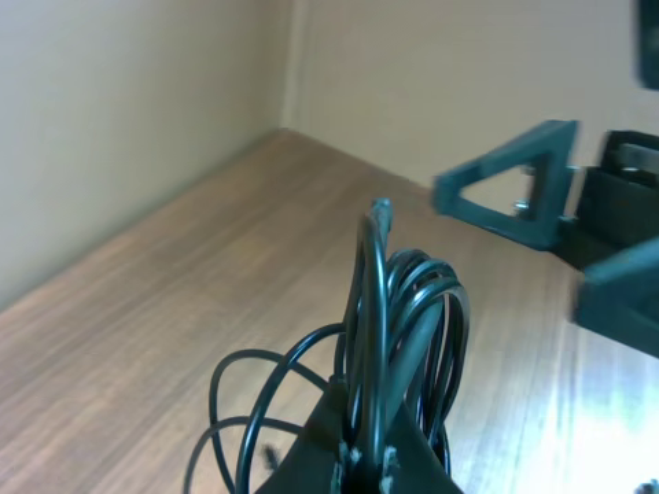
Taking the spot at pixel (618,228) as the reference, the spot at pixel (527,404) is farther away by 34 cm.
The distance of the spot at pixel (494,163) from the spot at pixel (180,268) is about 50 cm.
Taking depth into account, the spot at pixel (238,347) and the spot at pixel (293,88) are 56 cm apart.
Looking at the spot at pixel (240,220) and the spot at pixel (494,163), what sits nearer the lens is the spot at pixel (494,163).
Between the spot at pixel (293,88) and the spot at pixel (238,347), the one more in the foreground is the spot at pixel (238,347).
